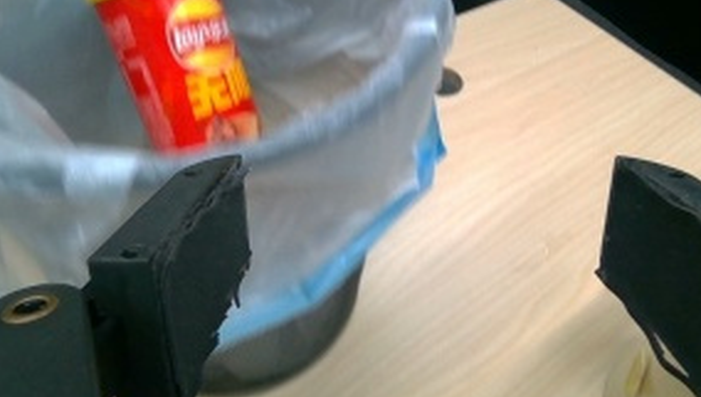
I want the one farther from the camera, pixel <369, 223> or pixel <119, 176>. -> pixel <369, 223>
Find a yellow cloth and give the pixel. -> no yellow cloth in view
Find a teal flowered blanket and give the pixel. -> not found
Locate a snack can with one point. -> <178, 55>
